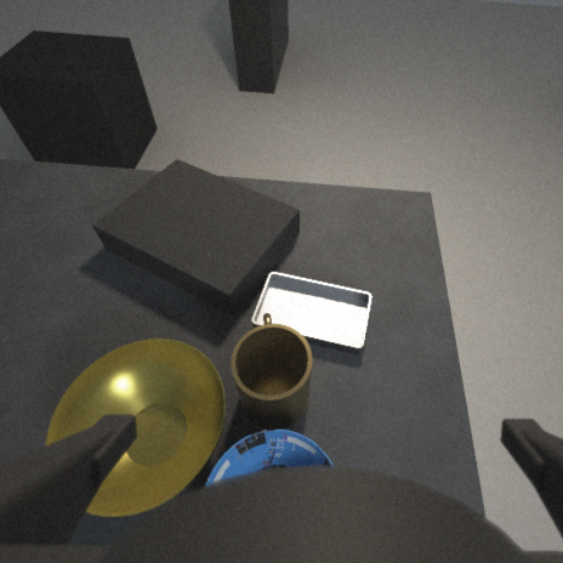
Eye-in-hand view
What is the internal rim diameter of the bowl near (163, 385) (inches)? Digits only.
7.0

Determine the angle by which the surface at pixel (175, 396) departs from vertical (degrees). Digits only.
57

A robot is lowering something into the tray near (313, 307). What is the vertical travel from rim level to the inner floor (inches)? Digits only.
0.7

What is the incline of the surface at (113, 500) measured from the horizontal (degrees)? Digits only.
51

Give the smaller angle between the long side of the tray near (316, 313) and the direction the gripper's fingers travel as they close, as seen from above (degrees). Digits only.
13

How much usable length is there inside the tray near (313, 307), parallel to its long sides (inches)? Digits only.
6.0

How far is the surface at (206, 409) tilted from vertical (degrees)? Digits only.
48

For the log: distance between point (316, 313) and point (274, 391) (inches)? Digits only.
5.0

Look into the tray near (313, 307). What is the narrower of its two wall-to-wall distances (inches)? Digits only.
3.4

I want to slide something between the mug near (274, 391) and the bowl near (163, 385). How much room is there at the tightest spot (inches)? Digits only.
0.5

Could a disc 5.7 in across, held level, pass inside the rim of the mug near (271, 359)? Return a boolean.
false

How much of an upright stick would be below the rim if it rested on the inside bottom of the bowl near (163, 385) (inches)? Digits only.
2.6

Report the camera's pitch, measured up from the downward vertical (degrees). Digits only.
35

